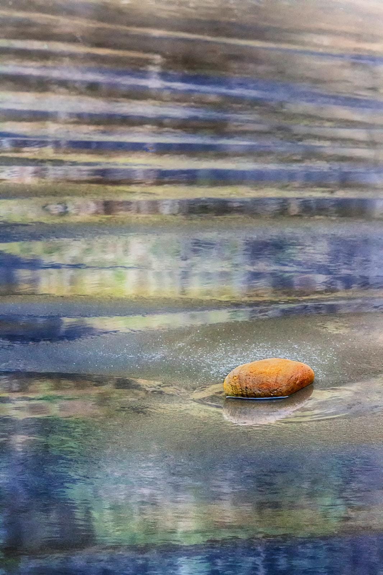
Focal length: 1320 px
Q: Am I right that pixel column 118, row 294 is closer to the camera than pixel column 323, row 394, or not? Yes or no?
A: no
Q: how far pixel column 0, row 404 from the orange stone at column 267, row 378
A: Best guess: 1 foot.
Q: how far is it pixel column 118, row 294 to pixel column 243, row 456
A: Estimated: 2 feet.
